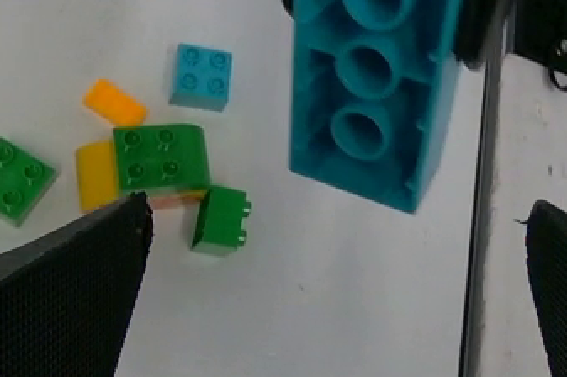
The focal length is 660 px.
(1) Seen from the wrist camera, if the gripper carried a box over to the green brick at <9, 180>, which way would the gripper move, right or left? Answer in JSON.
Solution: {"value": "left"}
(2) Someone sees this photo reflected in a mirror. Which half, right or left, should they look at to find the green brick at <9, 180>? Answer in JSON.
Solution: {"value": "right"}
